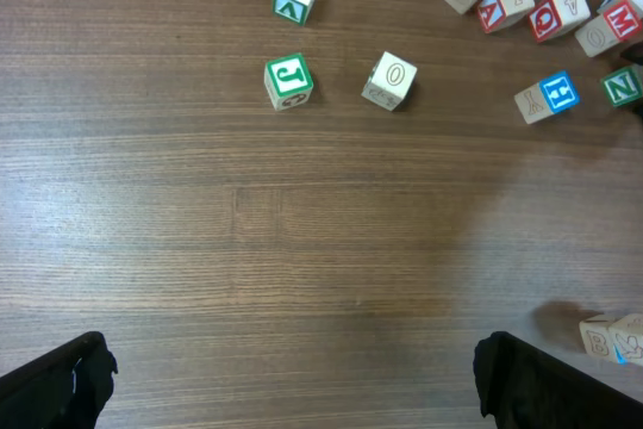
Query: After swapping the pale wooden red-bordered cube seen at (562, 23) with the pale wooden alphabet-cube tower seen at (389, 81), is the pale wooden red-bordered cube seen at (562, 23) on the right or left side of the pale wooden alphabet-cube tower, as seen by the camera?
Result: left
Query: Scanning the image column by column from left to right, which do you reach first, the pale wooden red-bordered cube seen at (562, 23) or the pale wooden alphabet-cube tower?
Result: the pale wooden alphabet-cube tower
